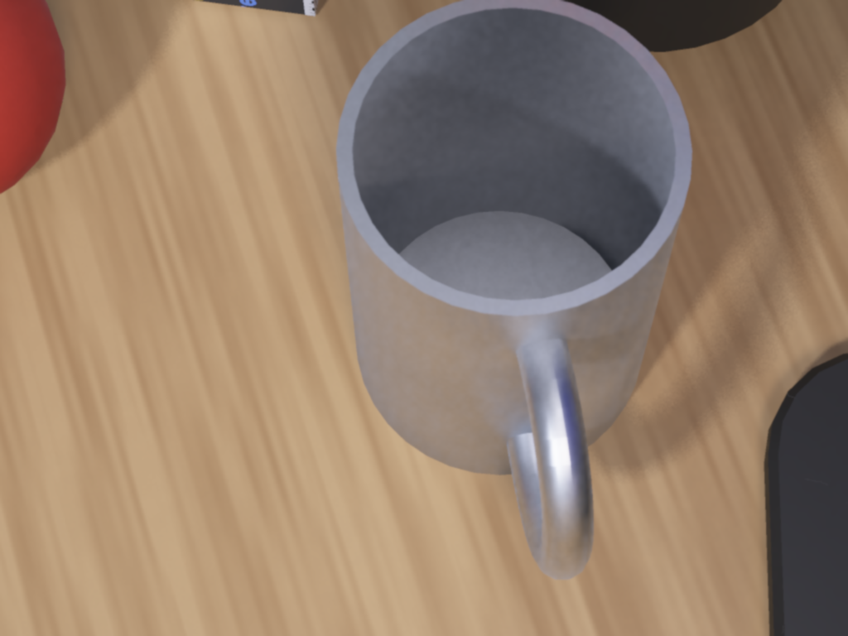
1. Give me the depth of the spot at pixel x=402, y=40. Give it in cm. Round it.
I'd estimate 39 cm.
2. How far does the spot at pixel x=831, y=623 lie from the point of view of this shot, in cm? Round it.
Roughly 44 cm.
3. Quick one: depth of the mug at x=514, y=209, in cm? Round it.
That's 48 cm.
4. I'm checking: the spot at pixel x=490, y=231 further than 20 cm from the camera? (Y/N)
Y
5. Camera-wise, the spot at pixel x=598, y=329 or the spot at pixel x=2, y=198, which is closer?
The spot at pixel x=598, y=329.
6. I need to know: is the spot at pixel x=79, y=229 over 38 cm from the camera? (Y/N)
Y
